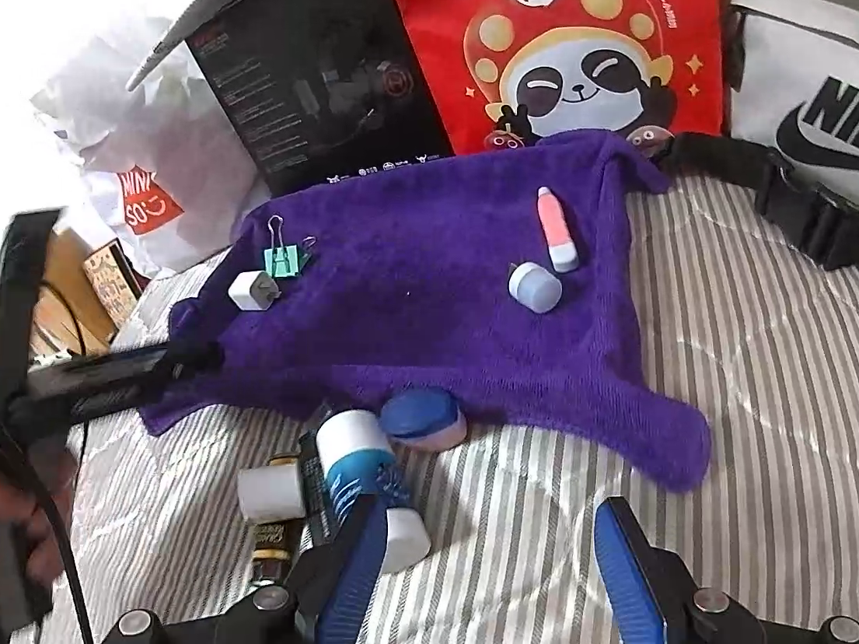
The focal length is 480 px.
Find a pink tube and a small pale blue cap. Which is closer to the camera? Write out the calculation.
Pink tube: at (556, 228), depth ≈ 29.2 cm
Small pale blue cap: at (534, 286), depth ≈ 25.7 cm
Depths: 25.7 < 29.2
Answer: small pale blue cap
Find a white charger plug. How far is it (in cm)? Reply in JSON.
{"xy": [250, 290], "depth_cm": 33.7}
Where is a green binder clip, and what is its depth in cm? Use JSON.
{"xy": [284, 257], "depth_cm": 36.3}
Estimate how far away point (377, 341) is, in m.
0.293
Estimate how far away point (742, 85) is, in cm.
26.5
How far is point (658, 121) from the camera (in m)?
0.312
